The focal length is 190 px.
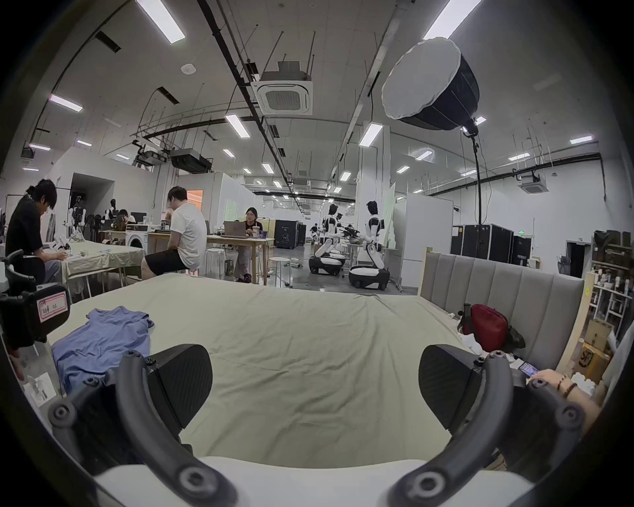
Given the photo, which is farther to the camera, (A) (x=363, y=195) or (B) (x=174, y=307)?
(A) (x=363, y=195)

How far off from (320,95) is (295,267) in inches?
196.96

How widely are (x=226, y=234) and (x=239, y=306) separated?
1728 millimetres

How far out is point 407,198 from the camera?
302.5 cm

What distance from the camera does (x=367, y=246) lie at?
126.47 inches

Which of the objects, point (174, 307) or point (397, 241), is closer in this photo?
point (174, 307)

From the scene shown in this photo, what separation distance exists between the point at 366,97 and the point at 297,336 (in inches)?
193.86

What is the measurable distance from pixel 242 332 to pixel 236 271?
213.6 cm

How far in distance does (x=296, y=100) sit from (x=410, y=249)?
3.36m

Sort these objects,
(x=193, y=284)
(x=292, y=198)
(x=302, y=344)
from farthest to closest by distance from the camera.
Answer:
(x=292, y=198)
(x=193, y=284)
(x=302, y=344)

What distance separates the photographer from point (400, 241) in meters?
3.36

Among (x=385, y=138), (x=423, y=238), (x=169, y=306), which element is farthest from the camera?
(x=385, y=138)

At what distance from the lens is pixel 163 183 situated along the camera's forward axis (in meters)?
5.52

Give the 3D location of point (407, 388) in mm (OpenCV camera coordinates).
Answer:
(248, 370, 389)

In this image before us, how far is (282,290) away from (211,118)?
7.00 meters

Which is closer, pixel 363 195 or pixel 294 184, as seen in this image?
pixel 363 195

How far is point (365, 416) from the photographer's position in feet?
1.01

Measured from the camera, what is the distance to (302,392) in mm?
383

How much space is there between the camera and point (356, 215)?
615.4 centimetres

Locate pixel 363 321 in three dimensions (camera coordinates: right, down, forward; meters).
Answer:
(0.220, 0.320, 0.834)

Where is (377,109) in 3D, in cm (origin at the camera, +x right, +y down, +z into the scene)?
(188.7, -449.1, 455.1)

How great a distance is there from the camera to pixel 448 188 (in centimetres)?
693.8

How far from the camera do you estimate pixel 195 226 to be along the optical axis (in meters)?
1.56
